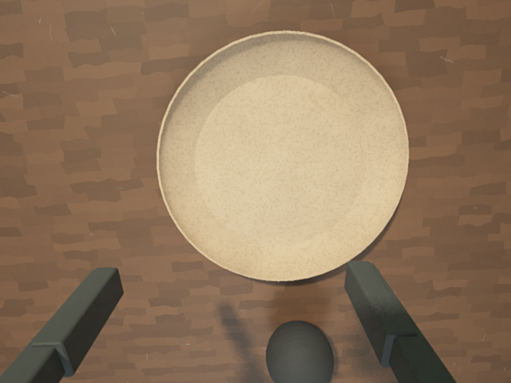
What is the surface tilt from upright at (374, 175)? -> about 65°
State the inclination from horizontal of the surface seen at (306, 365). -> about 36°
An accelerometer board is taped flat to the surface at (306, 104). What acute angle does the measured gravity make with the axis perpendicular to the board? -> about 0°
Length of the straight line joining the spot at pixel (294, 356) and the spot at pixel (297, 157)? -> about 0.152 m
